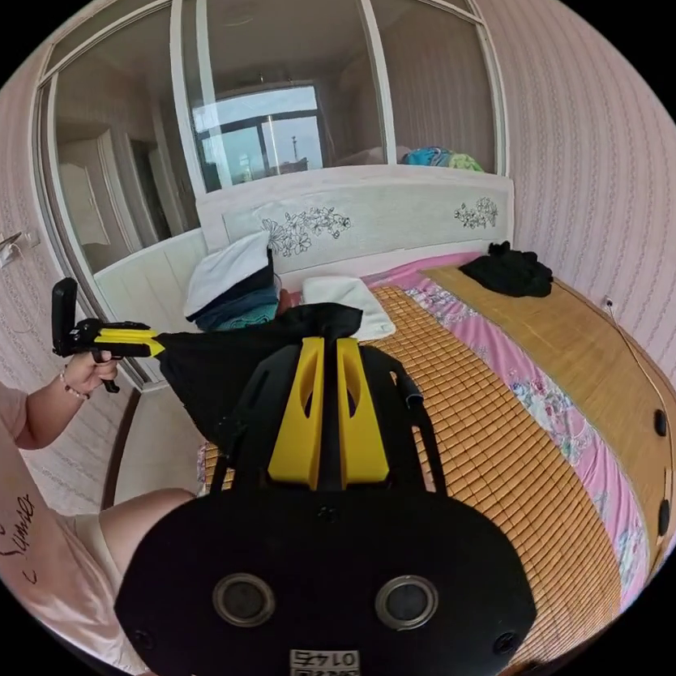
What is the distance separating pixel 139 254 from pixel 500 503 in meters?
1.594

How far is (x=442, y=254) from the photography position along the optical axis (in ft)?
3.685

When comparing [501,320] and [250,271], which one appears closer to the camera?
[250,271]

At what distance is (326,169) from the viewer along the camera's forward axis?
2.567 feet

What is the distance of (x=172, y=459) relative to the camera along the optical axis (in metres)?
1.003

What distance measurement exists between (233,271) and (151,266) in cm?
71.5

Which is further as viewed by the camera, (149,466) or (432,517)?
(149,466)

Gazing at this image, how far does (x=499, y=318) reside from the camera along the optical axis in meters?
0.755

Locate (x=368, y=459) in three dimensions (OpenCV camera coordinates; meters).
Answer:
(0.009, 0.036, 0.063)

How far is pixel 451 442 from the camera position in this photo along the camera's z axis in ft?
1.465

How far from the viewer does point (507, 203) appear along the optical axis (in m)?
1.056

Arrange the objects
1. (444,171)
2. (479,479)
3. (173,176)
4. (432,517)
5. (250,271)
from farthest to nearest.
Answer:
(444,171) → (173,176) → (250,271) → (479,479) → (432,517)

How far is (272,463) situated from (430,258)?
1.254 metres

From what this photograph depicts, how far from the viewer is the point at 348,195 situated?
857mm

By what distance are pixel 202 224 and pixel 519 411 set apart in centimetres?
125.4

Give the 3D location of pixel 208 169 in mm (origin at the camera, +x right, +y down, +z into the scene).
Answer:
(-538, -711, 711)

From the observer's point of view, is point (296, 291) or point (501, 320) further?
point (296, 291)

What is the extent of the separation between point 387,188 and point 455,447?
39.73 inches

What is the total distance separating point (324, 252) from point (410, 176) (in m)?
0.550

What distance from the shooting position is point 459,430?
0.467 meters

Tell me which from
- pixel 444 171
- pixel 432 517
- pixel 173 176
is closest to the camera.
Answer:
pixel 432 517

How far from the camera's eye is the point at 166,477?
92.0cm

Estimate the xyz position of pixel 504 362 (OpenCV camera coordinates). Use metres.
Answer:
(0.517, 0.075, 0.598)
